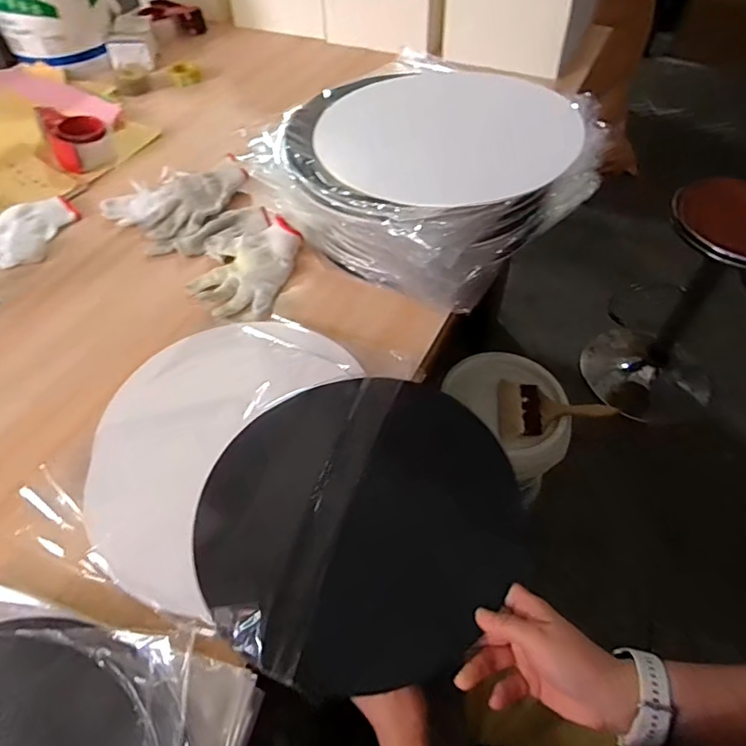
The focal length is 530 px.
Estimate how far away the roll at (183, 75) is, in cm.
114.1
